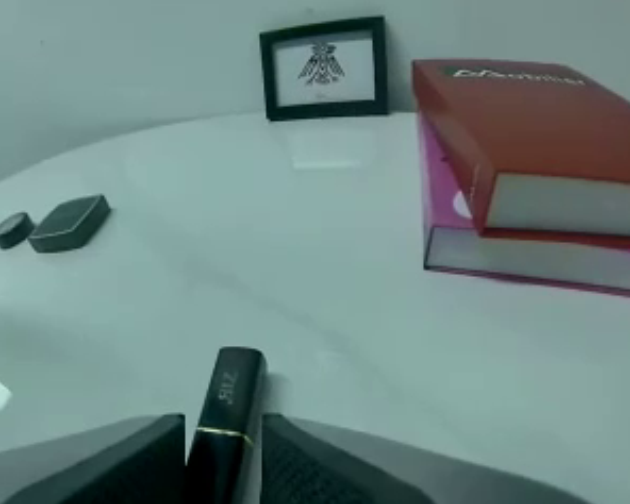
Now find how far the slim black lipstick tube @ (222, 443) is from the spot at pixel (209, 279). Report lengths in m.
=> 0.108
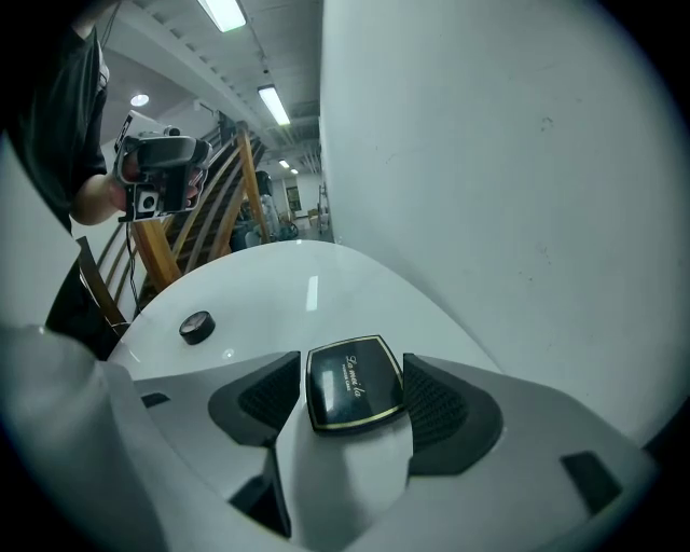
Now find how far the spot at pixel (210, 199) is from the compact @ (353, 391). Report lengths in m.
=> 2.089
